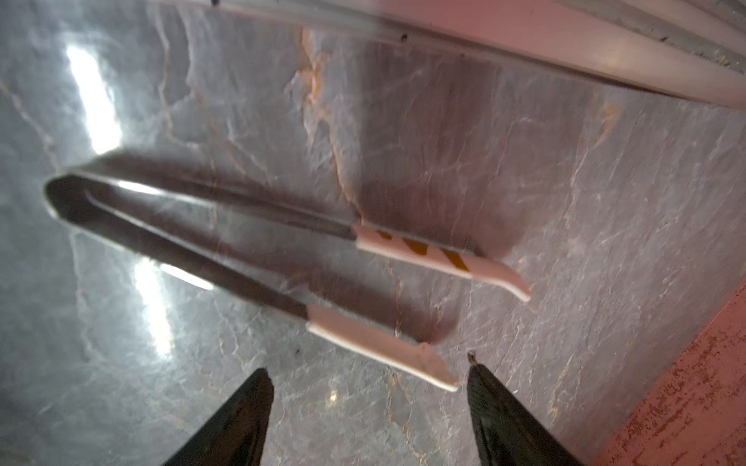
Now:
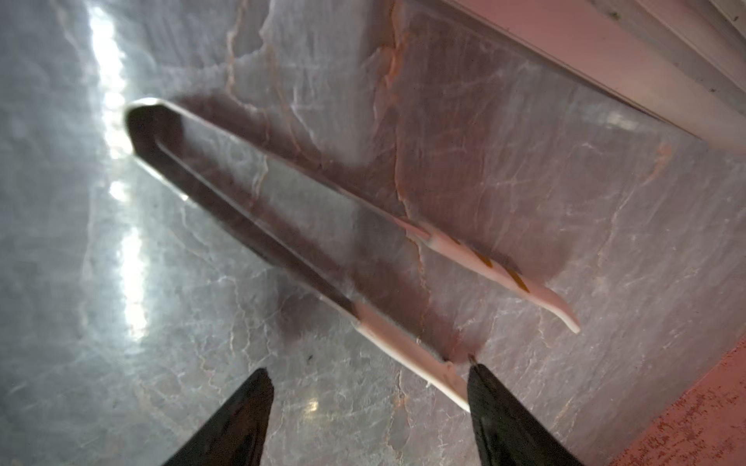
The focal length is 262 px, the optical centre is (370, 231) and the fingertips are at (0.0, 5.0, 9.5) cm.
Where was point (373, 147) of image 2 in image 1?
[312, 158]
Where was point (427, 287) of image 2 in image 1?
[395, 274]
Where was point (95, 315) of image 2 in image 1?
[97, 340]
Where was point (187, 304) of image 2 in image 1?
[174, 320]
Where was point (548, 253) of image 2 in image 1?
[509, 225]
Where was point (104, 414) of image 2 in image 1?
[123, 423]
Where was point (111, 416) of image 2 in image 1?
[129, 423]
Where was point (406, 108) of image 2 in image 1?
[336, 119]
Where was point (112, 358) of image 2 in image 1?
[119, 374]
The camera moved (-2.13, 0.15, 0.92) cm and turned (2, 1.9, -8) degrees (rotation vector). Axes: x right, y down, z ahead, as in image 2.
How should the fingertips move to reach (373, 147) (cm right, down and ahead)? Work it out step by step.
Match in image 1: (312, 158)
Lens distortion: small
With the camera's turn undone = (312, 158) rotated by (-2, -1.9, 8) degrees = (314, 159)
Parallax in x = 314 − 373 = -59 px
Pixels from centre = 314 − 370 = -56 px
Depth = (focal length × move right − pixels from centre × move ahead) ÷ parallax = (262 × (-2.13) − (-56) × 0.92) ÷ (-59) = (-558.06 − (-51.52)) ÷ (-59) = -506.54 ÷ (-59) = 8.6 cm
Right of the camera ≈ 0.1 cm
Down from the camera ≈ -2.6 cm
Offset = (right, down, depth) − fingertips = (0.1, -2.6, 8.6) − (0.0, 5.0, 9.5) = (0.1, -7.6, -0.9) cm
Would closing now pinch that exact spot? no
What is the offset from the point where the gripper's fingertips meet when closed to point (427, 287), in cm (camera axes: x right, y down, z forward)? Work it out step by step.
Match in image 1: (395, 274)
Lens distortion: small
With the camera's turn undone = (395, 274) rotated by (-2, -1.9, 8) degrees = (380, 286)
Parallax in x = 380 − 427 = -47 px
Pixels from centre = 380 − 370 = 10 px
Depth = (focal length × move right − pixels from centre × move ahead) ÷ parallax = (262 × (-2.13) − 10 × 0.92) ÷ (-47) = (-558.06 − 9.2) ÷ (-47) = -567.26 ÷ (-47) = 12.1 cm
Right of the camera ≈ 2.6 cm
Down from the camera ≈ 2.4 cm
Offset = (right, down, depth) − fingertips = (2.6, 2.4, 12.1) − (0.0, 5.0, 9.5) = (2.6, -2.6, 2.6) cm
Would closing now pinch that exact spot? no
